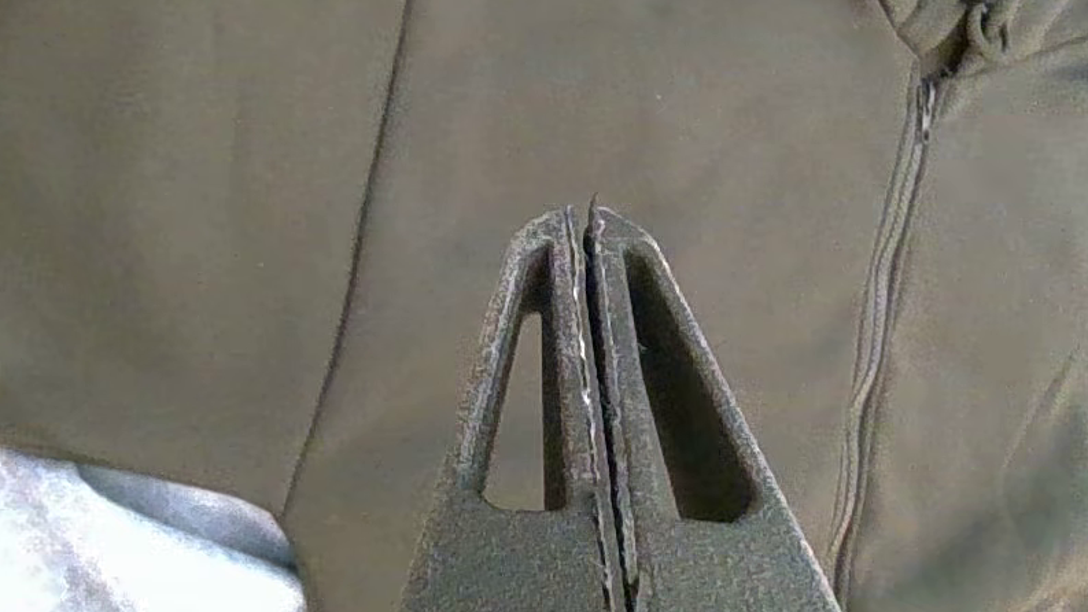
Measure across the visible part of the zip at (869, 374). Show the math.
Actual size ≈ 23.1 cm
Opposite edges: (833, 569), (925, 76)
Apparent size = √((925 - 833)² + (569 - 76)²) = 502 px
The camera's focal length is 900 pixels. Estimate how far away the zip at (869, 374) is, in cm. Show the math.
Distance from the camera = focal length × actual size / apparent size = 900 × 23.1 / 502 = 41.4 cm
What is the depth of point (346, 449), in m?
0.278
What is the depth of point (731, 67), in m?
0.334
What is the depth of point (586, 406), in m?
0.092
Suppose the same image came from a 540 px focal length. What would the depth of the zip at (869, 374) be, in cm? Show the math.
Distance from the camera = focal length × actual size / apparent size = 540 × 23.1 / 502 = 24.8 cm
